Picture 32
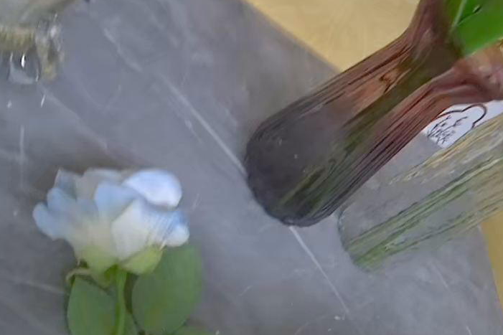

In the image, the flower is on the left.
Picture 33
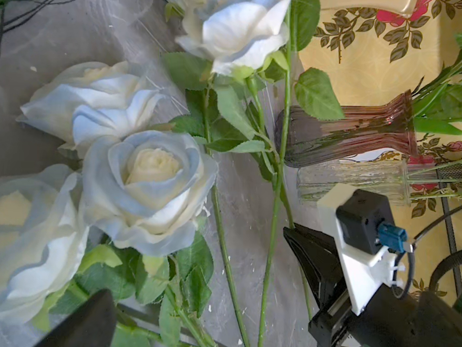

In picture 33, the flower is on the left.
